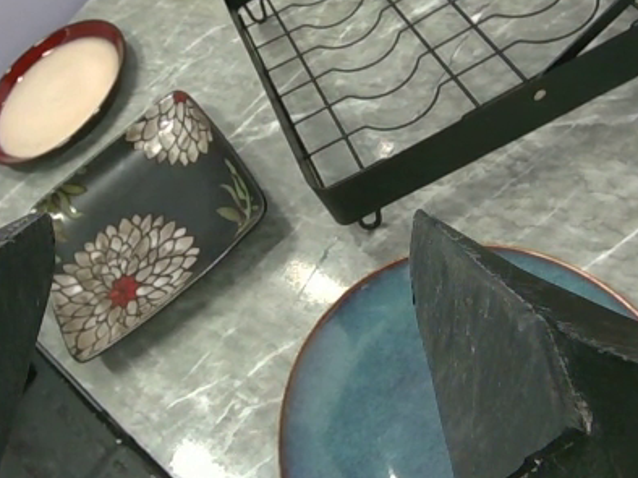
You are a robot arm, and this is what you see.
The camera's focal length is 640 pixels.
Relative to the TCP, is the rack at pixel (420, 28) off to the right?
yep
How far are the pincers' tips from the teal plate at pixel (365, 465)? Round it. Answer in a sentence.
Distance is 27 cm.
Along the tool's pointing axis, how far past the tip is the rack at pixel (420, 28)? Round it. Tell me briefly.
About 34 cm, forward only.
